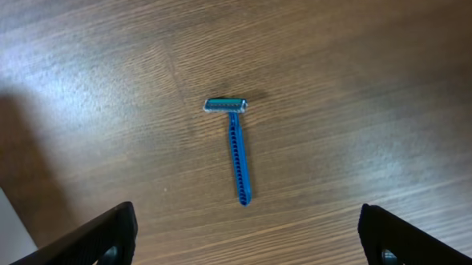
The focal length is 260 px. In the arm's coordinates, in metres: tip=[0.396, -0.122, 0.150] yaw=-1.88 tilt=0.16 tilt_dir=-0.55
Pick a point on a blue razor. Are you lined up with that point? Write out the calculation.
Blue razor: at (234, 106)
Where the gripper would land: (248, 111)
Offset right in the image ≈ -0.013 m
Offset up in the image ≈ 0.008 m
Image right, in the arm's axes = (cos(yaw), sin(yaw)) = (cos(-1.88), sin(-1.88)) = (-0.304, -0.953)
Image up, in the arm's axes = (-sin(yaw), cos(yaw)) = (0.953, -0.304)
Move = offset right · image right + offset up · image up = -0.013 · (-0.304, -0.953) + 0.008 · (0.953, -0.304) = (0.012, 0.010) m
Target = tip + move = (0.396, -0.122) + (0.012, 0.010) = (0.408, -0.112) m
Distance to move = √(0.012² + 0.010²) = 0.016 m
Lined up (within 0.02 m)? 0.016 < 0.02, so yes
